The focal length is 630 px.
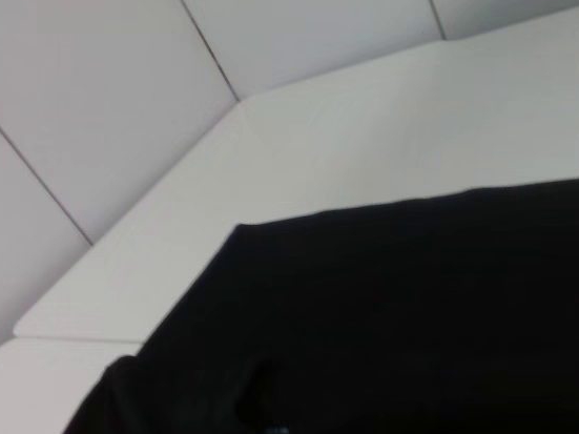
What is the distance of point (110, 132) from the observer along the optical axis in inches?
37.31

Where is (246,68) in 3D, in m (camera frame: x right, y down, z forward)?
(-0.073, -0.251, 1.083)

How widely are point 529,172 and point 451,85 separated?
0.253 m

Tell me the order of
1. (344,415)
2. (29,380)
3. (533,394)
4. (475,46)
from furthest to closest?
(475,46) → (29,380) → (344,415) → (533,394)

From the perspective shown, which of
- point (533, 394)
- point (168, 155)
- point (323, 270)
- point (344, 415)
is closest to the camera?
point (533, 394)

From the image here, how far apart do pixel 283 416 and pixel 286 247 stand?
0.219 meters

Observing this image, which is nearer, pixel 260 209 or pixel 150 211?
pixel 260 209

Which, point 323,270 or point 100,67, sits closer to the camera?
point 323,270

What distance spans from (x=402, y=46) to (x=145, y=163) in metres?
0.427

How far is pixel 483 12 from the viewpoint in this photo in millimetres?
851

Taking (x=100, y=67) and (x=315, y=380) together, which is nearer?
(x=315, y=380)

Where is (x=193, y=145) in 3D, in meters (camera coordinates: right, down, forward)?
(-0.158, -0.118, 1.060)

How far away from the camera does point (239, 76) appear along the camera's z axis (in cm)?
110.0

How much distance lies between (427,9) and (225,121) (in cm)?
38.1

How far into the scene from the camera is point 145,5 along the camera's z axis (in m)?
0.993

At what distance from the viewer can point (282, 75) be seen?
41.75 inches

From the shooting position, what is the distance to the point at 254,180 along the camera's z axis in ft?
2.681

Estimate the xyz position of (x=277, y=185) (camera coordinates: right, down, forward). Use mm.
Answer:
(-14, -38, 767)

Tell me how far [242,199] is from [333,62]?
0.334m

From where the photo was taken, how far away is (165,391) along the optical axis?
533 millimetres

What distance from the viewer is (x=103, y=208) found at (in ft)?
3.081

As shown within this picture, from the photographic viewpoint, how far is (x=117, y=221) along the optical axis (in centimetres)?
95.5

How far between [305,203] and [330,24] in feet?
1.263
